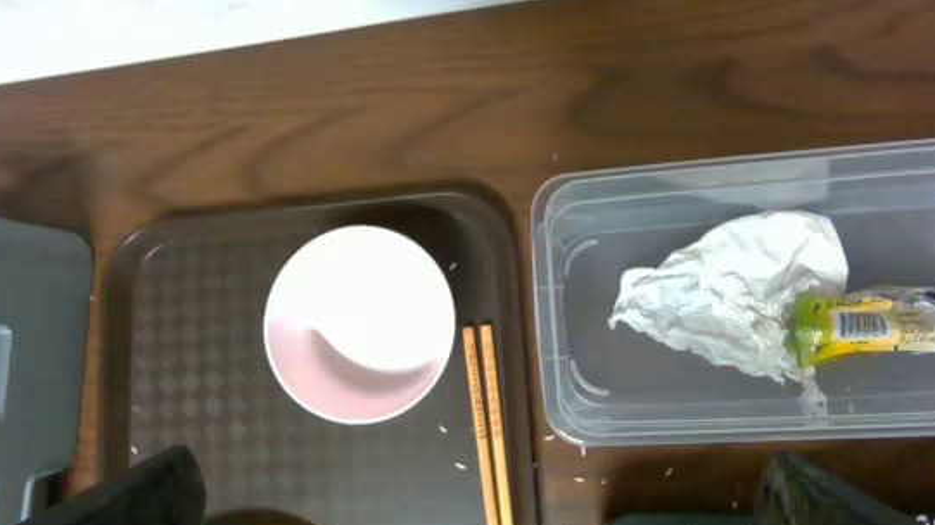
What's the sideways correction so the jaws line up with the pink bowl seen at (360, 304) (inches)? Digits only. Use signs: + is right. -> -3.0
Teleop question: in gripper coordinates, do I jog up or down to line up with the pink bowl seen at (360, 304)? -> down
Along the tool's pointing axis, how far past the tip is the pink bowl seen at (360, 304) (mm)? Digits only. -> 268
